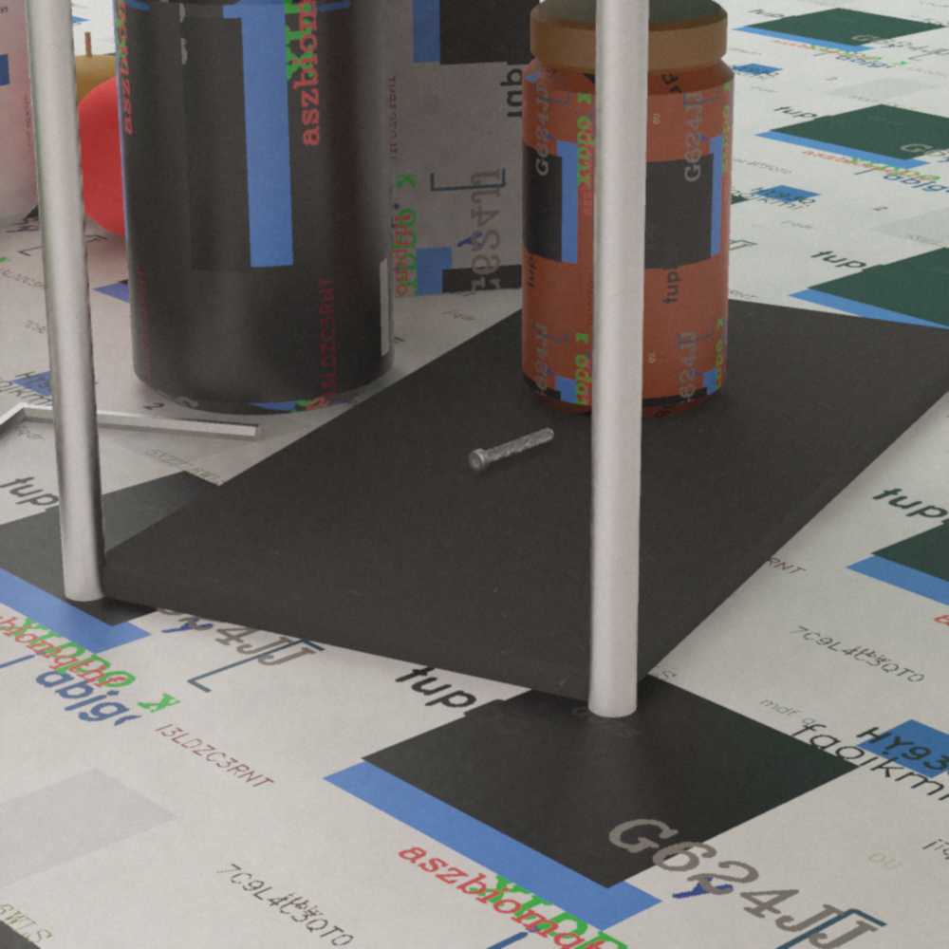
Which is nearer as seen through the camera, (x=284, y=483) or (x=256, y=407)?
(x=284, y=483)

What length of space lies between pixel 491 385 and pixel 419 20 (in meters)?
0.158

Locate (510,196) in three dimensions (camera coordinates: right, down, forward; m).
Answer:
(0.013, -0.101, 0.920)

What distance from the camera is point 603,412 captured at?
1.889 ft

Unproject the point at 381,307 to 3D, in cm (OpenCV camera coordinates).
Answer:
(-3.0, -5.4, 81.5)

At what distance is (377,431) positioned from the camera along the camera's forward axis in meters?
0.766

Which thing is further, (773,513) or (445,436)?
(445,436)

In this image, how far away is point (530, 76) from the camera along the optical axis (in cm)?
75.5

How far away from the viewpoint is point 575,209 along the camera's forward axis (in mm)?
750

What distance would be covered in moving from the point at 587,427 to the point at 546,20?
122 millimetres

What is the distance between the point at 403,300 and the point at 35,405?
171 mm

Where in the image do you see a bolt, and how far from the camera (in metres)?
(508, 449), 0.739 metres

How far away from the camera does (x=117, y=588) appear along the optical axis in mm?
668

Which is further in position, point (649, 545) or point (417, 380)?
point (417, 380)

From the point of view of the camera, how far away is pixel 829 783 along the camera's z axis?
0.570 m

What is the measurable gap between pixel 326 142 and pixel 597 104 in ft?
0.771

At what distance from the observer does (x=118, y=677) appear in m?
0.624

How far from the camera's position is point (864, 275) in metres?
0.948
